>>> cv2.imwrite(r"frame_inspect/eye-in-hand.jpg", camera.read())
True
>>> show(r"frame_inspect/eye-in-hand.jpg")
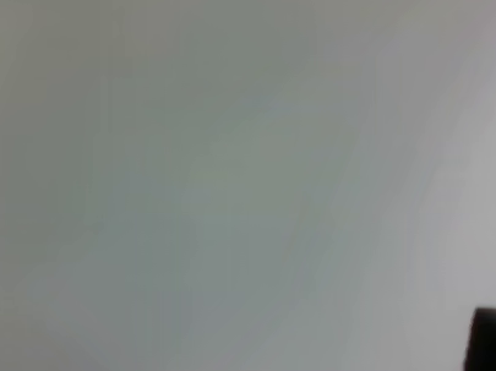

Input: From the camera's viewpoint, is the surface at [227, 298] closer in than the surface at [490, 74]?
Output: yes
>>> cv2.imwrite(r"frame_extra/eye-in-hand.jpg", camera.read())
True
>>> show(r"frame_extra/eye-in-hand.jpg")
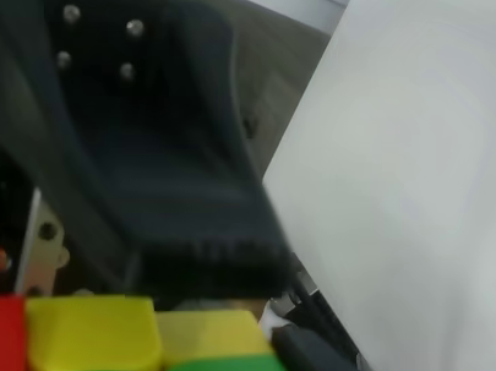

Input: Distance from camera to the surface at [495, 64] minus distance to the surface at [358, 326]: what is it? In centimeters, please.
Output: -6.6
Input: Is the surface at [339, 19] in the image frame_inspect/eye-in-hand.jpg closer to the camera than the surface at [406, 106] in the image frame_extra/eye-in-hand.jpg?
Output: no
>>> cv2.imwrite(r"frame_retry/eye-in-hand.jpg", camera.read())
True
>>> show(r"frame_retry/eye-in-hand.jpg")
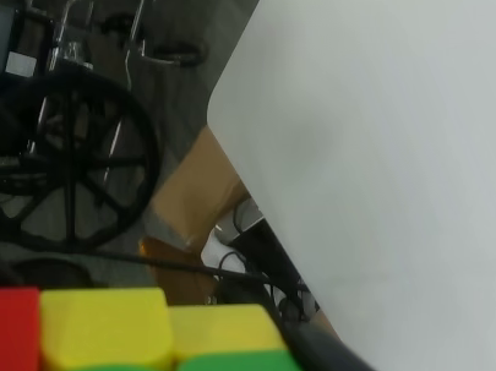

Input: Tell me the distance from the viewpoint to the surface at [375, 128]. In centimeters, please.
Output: 39.0
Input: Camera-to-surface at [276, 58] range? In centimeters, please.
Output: 46.6
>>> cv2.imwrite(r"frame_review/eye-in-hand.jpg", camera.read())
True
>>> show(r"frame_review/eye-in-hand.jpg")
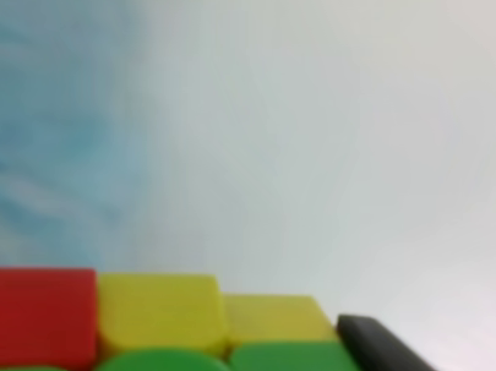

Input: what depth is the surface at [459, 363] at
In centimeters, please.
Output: 34.5
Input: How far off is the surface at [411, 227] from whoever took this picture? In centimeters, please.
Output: 33.6
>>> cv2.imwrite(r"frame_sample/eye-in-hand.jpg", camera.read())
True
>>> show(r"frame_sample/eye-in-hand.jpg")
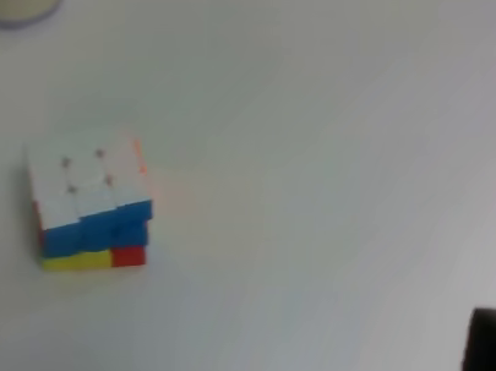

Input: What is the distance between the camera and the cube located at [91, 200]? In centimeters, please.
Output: 40.4
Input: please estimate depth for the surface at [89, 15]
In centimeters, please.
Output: 55.5
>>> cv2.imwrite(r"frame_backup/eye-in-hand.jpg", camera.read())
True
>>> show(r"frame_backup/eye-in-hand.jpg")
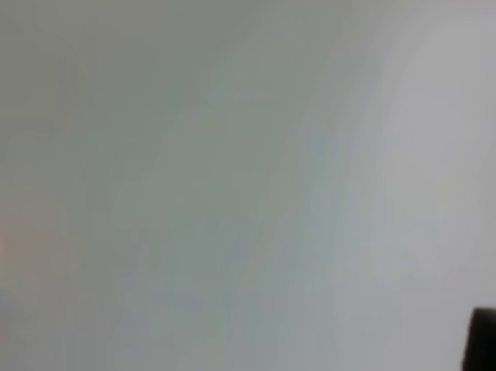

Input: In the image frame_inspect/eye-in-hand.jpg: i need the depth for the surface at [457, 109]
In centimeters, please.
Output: 54.1
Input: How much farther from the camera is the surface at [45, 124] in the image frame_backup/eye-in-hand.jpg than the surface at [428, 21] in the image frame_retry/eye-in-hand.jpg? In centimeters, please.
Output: 14.2
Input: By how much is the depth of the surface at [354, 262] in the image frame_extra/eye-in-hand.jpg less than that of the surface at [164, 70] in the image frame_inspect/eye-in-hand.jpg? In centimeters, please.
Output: 11.4
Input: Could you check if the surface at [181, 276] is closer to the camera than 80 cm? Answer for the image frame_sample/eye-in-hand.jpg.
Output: yes
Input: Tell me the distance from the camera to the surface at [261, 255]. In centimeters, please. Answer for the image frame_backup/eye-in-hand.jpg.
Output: 45.7
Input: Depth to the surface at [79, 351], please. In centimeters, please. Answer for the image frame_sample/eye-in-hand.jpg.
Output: 40.2
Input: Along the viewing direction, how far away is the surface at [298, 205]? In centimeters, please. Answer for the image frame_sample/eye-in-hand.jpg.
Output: 46.8
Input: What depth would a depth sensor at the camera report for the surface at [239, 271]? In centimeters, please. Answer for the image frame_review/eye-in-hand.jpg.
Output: 34.6
